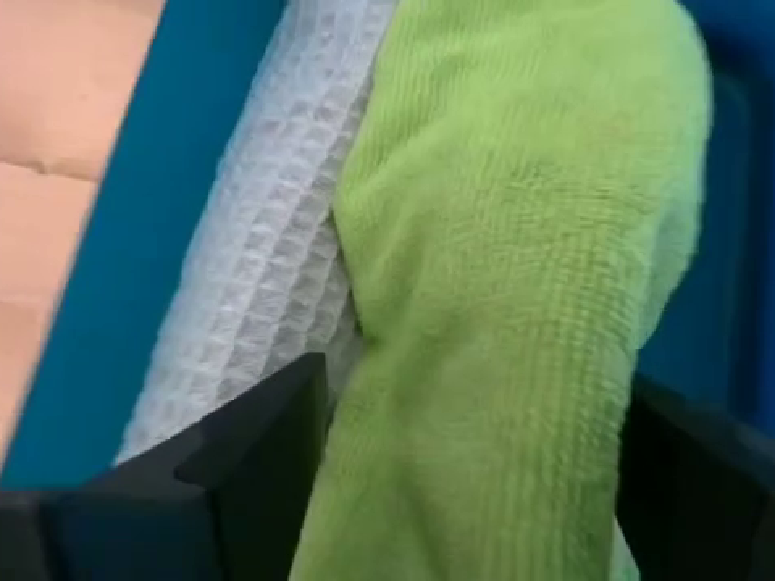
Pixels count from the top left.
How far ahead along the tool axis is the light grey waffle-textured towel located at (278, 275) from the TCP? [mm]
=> 9 millimeters
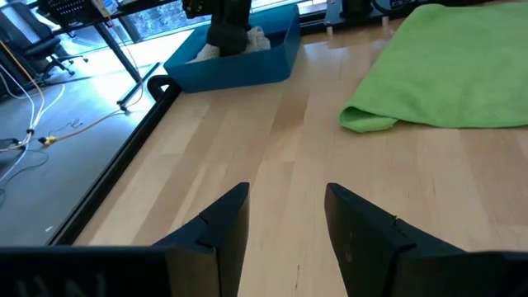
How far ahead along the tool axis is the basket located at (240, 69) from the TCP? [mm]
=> 405 millimeters
